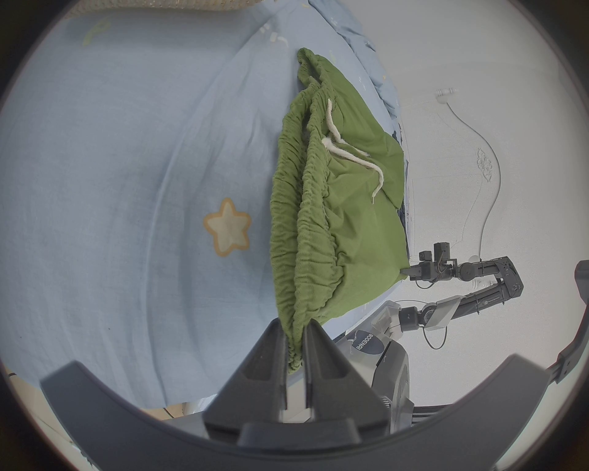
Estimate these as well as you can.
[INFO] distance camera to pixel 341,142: 6.9 inches
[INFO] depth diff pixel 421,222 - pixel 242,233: 27.7 inches
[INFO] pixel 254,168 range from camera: 4.6 inches
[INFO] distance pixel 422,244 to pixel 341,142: 37.7 inches
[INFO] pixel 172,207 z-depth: 3.0 inches
